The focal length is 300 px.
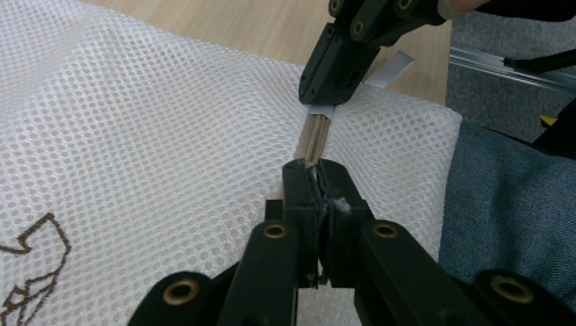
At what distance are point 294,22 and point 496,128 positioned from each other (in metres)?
1.09

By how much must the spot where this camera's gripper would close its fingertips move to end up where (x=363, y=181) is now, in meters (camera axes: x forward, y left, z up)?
(0.026, -0.026, -0.001)

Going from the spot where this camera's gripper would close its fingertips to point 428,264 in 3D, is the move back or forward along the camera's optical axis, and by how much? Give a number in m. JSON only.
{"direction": "back", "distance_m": 0.055}

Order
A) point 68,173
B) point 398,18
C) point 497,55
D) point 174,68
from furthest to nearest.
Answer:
point 497,55, point 174,68, point 68,173, point 398,18

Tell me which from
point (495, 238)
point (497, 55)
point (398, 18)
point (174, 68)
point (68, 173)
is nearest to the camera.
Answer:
point (398, 18)

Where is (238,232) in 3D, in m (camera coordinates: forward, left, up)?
(0.131, 0.022, -0.031)

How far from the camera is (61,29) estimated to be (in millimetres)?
174

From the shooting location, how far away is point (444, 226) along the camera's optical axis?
0.21m

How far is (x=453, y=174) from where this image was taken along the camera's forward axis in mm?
217

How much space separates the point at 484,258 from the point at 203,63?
0.730 feet

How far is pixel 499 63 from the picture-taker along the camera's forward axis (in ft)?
3.69

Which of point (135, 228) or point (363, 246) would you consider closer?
point (363, 246)

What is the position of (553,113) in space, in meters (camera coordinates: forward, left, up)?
(1.056, -0.959, 0.180)

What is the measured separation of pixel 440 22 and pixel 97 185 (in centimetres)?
16.1

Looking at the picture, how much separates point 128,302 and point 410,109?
0.16 m

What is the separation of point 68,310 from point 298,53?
17.2 centimetres

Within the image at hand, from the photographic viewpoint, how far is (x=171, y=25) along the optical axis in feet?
0.61

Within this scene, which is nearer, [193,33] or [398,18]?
[398,18]

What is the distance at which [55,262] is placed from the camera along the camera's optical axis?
0.400 ft

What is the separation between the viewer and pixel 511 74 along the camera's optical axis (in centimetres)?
110.3

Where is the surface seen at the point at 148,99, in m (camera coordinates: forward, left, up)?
(0.159, 0.075, 0.034)

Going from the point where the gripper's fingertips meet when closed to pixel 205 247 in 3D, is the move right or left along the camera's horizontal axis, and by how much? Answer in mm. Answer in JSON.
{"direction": "left", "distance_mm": 45}

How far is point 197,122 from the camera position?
15.5cm

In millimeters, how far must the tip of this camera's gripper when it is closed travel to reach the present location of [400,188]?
49

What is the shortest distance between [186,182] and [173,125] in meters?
0.03

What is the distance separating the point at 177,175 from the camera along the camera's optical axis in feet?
0.46
